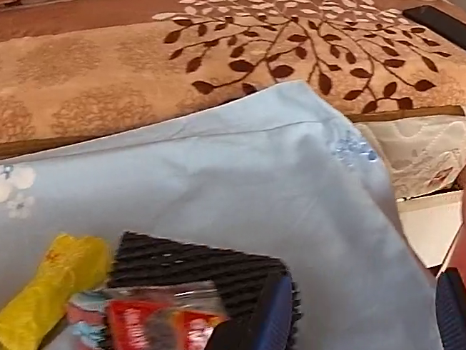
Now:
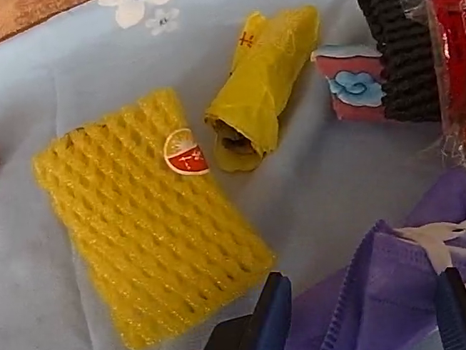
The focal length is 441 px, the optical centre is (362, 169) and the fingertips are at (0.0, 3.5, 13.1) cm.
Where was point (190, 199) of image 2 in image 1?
out of view
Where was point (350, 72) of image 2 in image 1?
[88, 323]
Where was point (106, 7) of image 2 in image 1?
out of view
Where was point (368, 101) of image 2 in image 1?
[98, 348]
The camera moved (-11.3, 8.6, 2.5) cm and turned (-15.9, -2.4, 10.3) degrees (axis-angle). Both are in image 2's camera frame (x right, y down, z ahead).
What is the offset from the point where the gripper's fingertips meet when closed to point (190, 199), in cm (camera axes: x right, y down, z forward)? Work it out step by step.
In image 1: out of view, so can't triangulate
Depth by eye ≈ 13.0 cm
Right of the camera ≈ -5.4 cm
Down from the camera ≈ 0.9 cm
Offset = (right, down, depth) - fingertips = (-5.4, 0.9, 13.0) - (0.0, 3.5, 13.1) = (-5.4, -2.6, -0.1) cm
Between the fingers? no
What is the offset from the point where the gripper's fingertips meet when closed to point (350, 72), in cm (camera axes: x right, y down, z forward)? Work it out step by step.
In image 1: (88, 323)
Lens distortion: too large to triangulate
Depth by eye ≈ 17.5 cm
Right of the camera = (x - centre x) × depth / focal length = (350 - 362) × 17.5 / 441 = -0.5 cm
Down from the camera = (y - centre y) × depth / focal length = (72 - 169) × 17.5 / 441 = -3.8 cm
Offset = (right, down, depth) - fingertips = (-0.5, -3.8, 17.5) - (0.0, 3.5, 13.1) = (-0.5, -7.3, 4.4) cm
Between the fingers? no
